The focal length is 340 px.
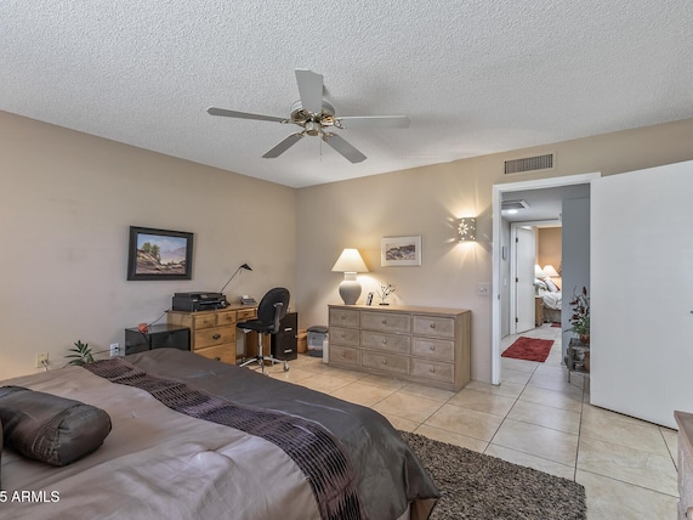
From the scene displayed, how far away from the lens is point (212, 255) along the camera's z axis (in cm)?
453

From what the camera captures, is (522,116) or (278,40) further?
(522,116)

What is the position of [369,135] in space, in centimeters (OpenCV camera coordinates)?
(23, -121, 335)

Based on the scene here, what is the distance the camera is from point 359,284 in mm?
4633

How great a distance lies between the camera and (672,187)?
2649mm

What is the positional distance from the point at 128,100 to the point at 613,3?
127 inches

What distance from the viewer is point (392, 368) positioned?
13.1 feet

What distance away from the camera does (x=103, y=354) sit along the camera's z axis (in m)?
3.57

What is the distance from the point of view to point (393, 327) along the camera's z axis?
3.98m

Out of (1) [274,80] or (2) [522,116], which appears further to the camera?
(2) [522,116]

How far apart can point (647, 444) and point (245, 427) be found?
2.92m

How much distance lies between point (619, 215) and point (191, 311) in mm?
4366

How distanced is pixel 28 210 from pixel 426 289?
4.05 m

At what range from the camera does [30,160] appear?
10.4ft

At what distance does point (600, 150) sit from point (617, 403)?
2347 mm

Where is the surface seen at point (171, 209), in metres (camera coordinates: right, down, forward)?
(-2.04, -0.59, 4.14)

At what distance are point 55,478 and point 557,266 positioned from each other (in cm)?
987

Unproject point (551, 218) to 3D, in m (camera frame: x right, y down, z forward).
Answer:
(3.89, -0.79, 6.33)

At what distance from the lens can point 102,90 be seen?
103 inches

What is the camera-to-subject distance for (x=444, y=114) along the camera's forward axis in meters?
2.87

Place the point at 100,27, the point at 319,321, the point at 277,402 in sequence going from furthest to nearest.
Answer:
1. the point at 319,321
2. the point at 100,27
3. the point at 277,402

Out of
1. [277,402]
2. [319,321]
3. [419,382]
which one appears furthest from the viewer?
[319,321]

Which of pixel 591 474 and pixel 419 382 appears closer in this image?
pixel 591 474
